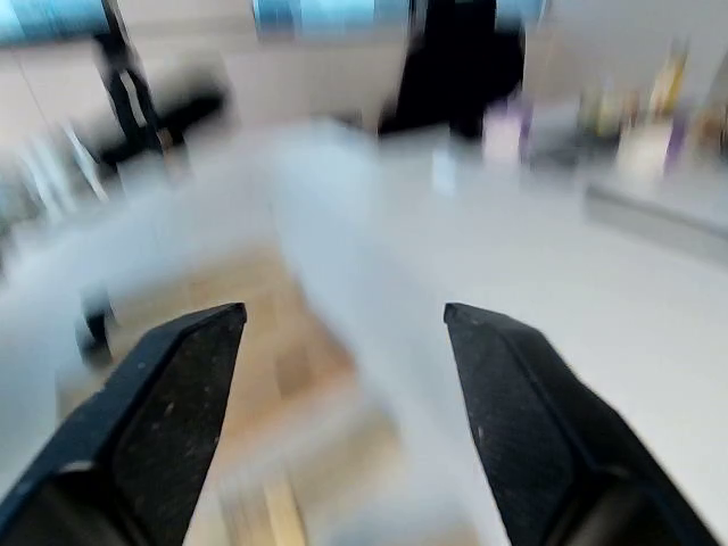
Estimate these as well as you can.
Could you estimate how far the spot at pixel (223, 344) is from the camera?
around 8.9 centimeters
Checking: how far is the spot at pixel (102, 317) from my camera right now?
around 39.1 centimeters
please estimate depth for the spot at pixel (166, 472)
around 6.3 centimeters
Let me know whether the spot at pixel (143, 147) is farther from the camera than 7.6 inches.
yes
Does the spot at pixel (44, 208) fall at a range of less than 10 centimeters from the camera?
no
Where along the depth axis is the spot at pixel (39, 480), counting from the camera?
around 4.7 centimeters
